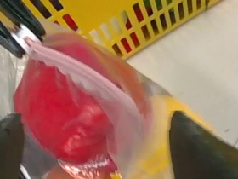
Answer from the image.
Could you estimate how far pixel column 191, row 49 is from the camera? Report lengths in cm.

53.1 centimeters.

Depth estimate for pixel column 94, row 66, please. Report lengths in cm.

21.1 centimeters.

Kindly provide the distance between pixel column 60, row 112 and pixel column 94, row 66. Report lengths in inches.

1.3 inches.

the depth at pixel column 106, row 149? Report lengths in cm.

18.8 centimeters.

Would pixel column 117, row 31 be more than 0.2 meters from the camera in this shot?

Yep.

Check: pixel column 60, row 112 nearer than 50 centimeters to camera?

Yep.

